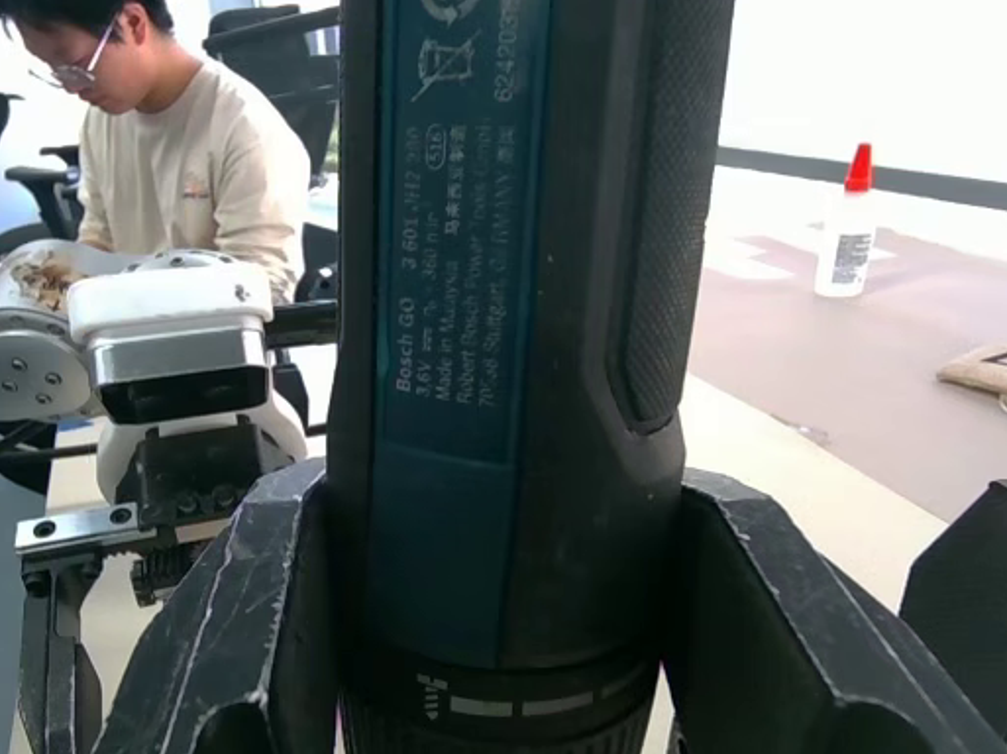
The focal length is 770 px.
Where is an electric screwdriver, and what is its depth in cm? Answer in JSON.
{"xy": [534, 71], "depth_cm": 6.0}
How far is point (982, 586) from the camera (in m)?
0.135
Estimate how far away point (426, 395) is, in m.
0.068
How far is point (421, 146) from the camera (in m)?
0.064
